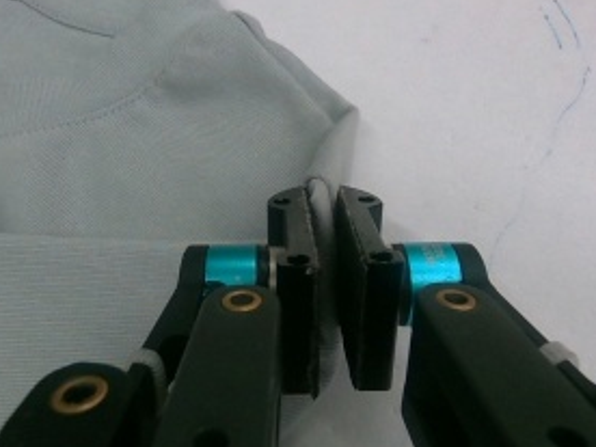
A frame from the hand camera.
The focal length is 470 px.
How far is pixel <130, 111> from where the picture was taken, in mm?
130 millimetres.
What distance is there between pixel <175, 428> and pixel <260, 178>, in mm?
77 millimetres.
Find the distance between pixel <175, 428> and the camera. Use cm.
5.0 centimetres.
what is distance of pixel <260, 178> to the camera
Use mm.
120 millimetres.
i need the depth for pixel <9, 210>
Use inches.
4.5 inches.
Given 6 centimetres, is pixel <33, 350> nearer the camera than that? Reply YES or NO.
NO.
